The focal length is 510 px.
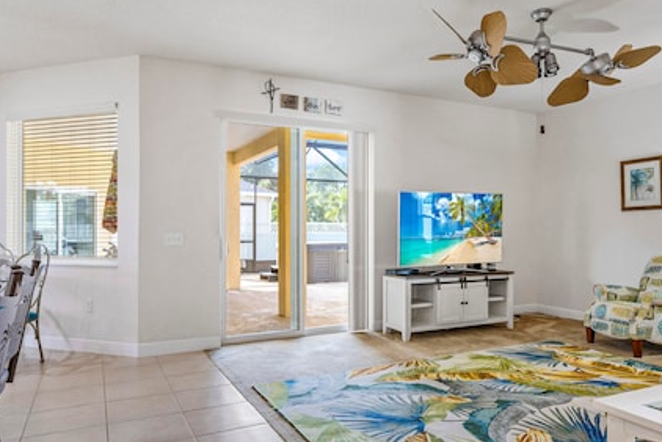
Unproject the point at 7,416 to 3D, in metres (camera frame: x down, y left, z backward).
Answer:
(1.17, 1.93, -3.09)

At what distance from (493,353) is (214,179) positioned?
3.04 meters

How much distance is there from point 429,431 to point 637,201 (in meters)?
4.10

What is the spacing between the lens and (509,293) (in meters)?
5.60

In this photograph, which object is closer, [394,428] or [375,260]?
[394,428]

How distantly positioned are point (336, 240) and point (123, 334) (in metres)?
5.10

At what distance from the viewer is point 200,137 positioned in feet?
15.9

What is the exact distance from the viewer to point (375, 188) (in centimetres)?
559

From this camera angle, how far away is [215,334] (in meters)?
4.83

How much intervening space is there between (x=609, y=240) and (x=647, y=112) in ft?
4.79

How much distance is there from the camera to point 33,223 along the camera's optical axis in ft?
16.5

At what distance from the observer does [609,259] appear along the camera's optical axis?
224 inches

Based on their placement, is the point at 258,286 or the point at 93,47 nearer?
the point at 93,47

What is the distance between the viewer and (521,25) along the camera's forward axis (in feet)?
12.5

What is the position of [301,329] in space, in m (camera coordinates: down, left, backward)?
(1.16, 0.30, -5.33)

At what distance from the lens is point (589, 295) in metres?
5.92

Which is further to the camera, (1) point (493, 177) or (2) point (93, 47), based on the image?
(1) point (493, 177)

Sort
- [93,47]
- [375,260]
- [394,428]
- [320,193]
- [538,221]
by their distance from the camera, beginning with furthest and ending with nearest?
1. [320,193]
2. [538,221]
3. [375,260]
4. [93,47]
5. [394,428]

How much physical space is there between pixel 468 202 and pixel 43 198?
437 centimetres

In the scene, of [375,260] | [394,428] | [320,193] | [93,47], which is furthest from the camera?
[320,193]

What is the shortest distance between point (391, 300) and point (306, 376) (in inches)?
69.5

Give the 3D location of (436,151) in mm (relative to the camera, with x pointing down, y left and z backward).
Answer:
(-824, -1267, -5977)

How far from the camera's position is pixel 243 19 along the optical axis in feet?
12.5
